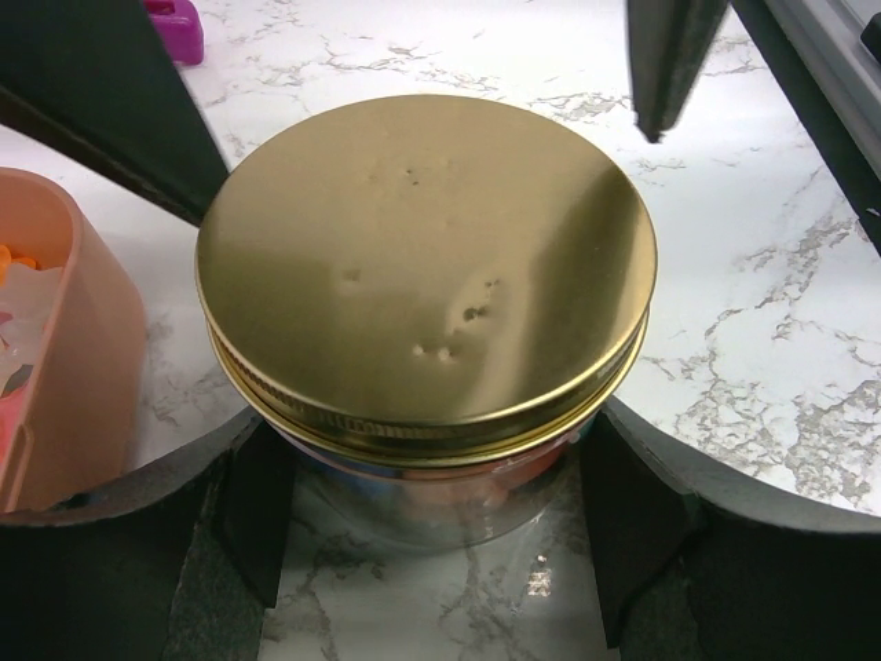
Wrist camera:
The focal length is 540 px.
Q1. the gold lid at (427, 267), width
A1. 7.6 cm

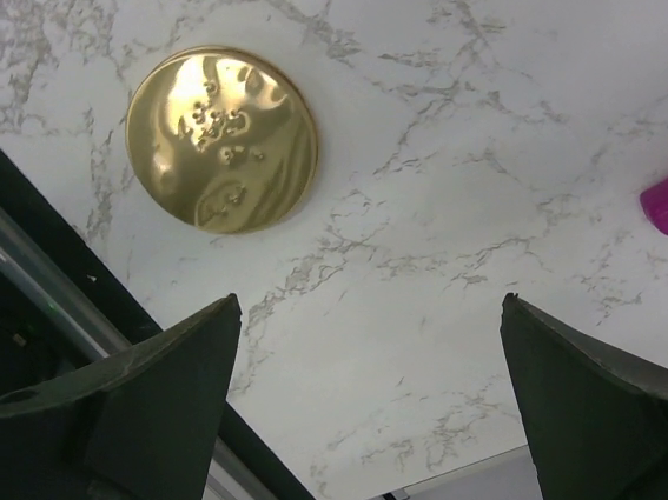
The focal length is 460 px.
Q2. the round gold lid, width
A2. 8.2 cm

